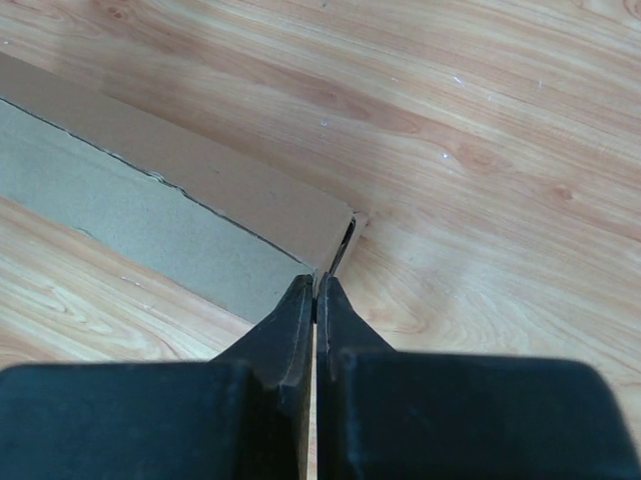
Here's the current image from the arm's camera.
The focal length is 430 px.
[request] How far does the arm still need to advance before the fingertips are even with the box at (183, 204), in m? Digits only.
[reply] 0.029
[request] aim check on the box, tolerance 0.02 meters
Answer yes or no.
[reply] No
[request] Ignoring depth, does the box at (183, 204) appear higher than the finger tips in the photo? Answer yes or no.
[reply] Yes
